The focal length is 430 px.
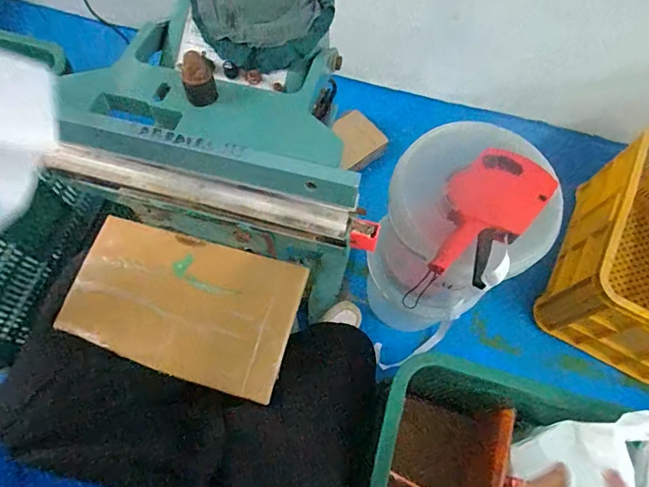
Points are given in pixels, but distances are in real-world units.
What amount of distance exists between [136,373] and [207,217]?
20.0cm

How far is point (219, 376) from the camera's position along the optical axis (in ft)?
1.687

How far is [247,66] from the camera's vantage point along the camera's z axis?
0.488 m

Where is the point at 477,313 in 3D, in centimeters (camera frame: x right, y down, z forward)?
(40.5, 18.6, 113.9)

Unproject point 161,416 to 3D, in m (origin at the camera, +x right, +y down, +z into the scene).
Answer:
(-0.171, 0.180, 0.451)

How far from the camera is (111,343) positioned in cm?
52.3

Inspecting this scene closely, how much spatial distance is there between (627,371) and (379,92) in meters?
1.009

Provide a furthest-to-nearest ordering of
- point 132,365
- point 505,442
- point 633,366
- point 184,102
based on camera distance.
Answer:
point 633,366, point 505,442, point 132,365, point 184,102

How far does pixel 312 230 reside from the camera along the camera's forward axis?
47.2cm

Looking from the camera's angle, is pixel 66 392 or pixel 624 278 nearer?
pixel 66 392

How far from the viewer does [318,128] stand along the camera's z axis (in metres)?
0.426

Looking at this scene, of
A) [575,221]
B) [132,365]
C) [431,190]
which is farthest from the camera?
[575,221]

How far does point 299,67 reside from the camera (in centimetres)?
49.0

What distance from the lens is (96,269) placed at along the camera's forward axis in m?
0.552

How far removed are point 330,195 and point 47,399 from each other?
1.199ft

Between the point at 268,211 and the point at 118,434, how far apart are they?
26.5cm

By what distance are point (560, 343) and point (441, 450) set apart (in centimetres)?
56.1

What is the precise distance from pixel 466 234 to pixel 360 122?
795mm

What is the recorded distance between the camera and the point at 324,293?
3.816 ft

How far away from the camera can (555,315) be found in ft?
3.437

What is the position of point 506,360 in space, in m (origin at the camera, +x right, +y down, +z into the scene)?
(0.475, 0.305, 1.122)

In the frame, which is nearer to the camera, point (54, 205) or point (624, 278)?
point (54, 205)
